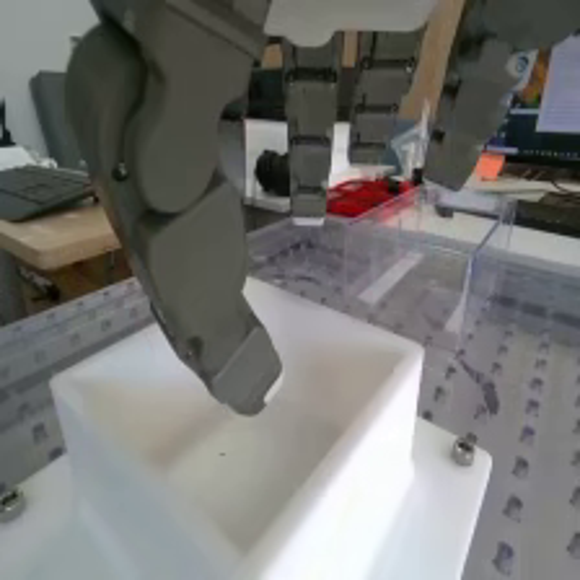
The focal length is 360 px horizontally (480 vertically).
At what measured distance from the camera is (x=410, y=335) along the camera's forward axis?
0.28 metres

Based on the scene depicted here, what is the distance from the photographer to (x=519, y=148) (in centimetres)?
94.2

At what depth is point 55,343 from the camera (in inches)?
10.76

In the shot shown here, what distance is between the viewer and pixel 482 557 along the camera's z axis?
0.15 m

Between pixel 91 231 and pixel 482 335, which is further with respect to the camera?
pixel 91 231

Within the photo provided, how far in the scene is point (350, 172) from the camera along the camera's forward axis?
4.463 feet

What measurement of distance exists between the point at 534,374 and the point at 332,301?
0.16 m

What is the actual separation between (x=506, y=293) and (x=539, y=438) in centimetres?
17.2

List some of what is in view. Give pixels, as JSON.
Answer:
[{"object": "white container", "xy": [324, 524]}]

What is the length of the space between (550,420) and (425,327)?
10.0cm

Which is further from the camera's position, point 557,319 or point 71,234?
point 71,234

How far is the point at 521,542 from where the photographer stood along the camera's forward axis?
0.496 ft

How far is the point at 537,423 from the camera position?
20.7 cm

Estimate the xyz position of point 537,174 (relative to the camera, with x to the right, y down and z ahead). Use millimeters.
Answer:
(788, -279, 1139)

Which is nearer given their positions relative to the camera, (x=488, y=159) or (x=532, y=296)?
(x=532, y=296)

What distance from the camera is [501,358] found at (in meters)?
0.26

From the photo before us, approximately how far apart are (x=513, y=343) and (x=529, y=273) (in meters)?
0.15

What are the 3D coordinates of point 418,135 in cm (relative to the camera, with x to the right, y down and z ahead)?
(41.6, -38.6, 118.3)
